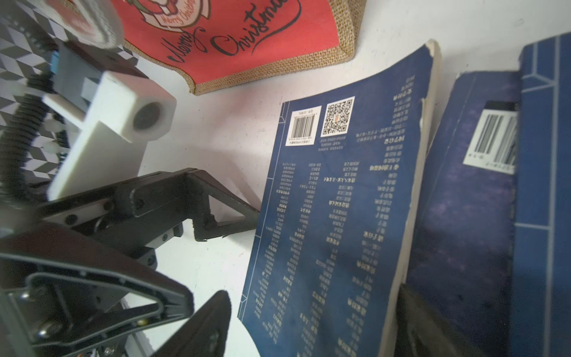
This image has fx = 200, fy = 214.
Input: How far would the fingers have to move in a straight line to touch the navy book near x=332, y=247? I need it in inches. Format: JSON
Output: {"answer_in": 1.3}
